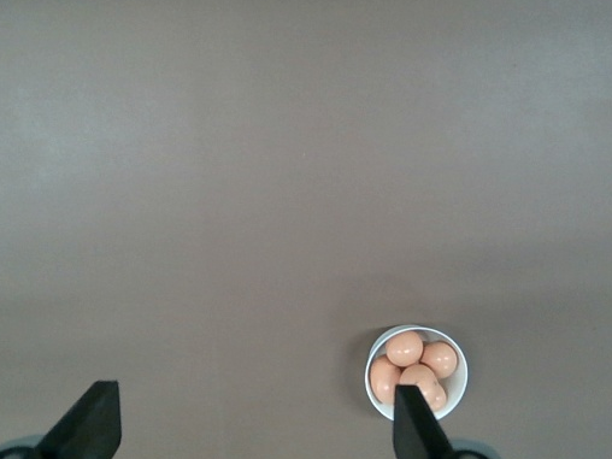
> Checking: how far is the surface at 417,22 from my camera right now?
528 mm
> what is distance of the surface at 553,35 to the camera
534 mm
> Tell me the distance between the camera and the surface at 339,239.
557 mm
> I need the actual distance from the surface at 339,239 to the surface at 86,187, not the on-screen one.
305 mm
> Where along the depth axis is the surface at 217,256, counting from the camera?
555 mm
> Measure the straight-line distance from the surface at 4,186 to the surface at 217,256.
266 mm
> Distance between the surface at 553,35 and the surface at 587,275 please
286 mm
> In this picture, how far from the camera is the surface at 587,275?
571 mm
